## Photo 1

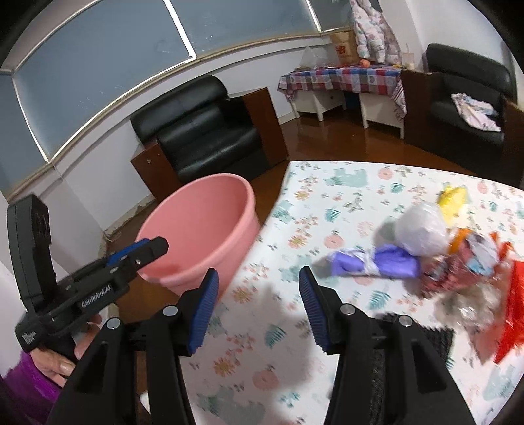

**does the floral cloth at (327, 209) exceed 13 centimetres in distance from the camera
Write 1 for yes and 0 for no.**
1

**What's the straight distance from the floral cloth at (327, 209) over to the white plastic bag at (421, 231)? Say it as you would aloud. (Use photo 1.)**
Fourteen centimetres

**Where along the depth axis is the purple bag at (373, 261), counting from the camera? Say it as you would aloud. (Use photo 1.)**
Sixteen centimetres

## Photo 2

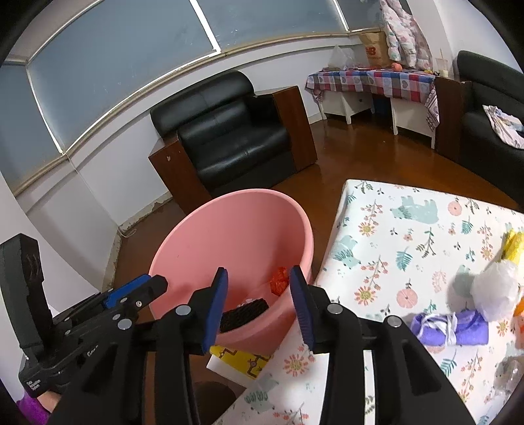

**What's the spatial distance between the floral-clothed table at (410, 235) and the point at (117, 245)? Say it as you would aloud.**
One hundred ninety centimetres

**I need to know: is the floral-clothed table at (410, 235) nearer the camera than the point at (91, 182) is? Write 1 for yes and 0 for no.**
1

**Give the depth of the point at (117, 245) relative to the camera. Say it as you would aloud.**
One hundred forty-four centimetres

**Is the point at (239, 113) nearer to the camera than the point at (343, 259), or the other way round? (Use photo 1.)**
The point at (343, 259)

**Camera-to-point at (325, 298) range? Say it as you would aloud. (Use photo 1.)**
Eight centimetres

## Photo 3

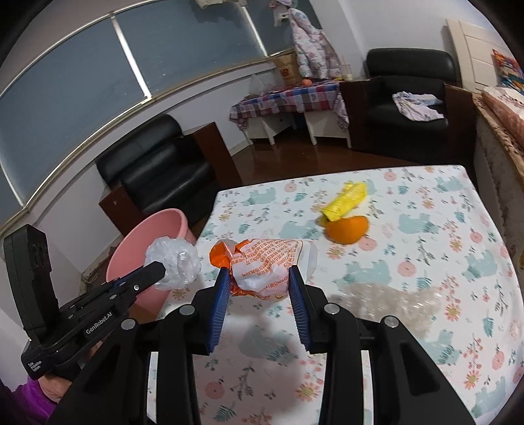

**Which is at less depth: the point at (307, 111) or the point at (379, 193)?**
The point at (379, 193)

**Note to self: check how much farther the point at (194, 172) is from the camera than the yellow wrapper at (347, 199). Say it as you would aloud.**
Ninety-five centimetres

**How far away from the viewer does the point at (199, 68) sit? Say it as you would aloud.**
One hundred fifty-four centimetres

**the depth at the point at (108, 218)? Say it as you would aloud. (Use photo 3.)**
One hundred forty-eight centimetres

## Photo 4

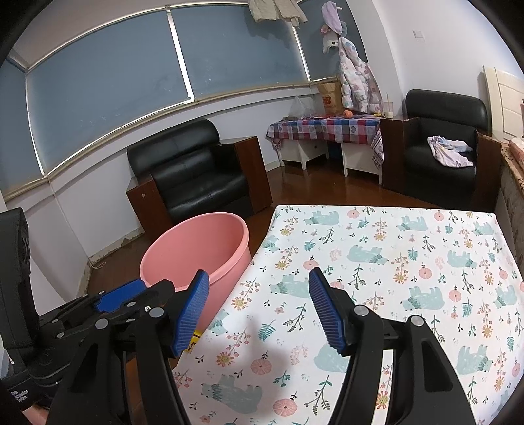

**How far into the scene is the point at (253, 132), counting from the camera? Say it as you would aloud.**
Two hundred two centimetres

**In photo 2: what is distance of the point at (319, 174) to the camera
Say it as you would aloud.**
One hundred eighteen centimetres

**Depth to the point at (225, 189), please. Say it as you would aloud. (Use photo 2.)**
One hundred ten centimetres

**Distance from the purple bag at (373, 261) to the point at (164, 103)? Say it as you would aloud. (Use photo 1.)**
One hundred sixty-six centimetres

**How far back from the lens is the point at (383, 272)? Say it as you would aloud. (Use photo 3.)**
Nineteen centimetres

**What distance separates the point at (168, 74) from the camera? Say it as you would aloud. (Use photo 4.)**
One hundred thirty-one centimetres

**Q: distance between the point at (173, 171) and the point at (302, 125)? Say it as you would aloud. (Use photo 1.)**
One hundred thirty-nine centimetres

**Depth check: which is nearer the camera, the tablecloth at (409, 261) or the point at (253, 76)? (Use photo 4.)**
The tablecloth at (409, 261)

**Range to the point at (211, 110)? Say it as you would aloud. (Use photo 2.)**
One hundred twenty-eight centimetres

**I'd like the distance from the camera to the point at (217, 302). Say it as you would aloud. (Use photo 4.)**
Thirty centimetres

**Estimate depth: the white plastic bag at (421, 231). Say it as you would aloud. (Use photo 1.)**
Fourteen centimetres

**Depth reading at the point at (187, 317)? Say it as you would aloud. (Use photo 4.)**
Eight centimetres

